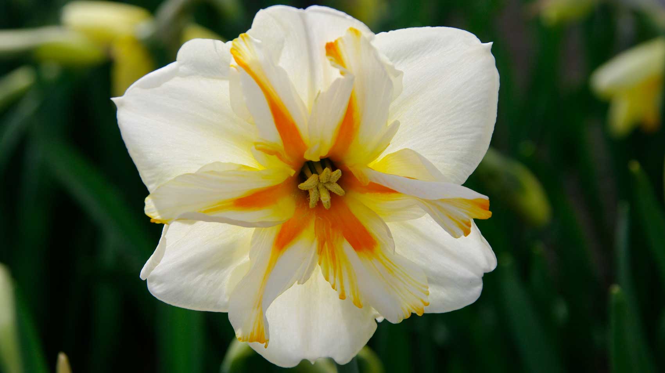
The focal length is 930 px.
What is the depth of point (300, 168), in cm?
22.4
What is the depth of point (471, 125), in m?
0.21
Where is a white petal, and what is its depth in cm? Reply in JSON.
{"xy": [443, 96], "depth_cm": 21.4}
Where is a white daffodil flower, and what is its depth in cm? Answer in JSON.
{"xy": [317, 176], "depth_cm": 21.8}
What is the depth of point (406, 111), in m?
0.22
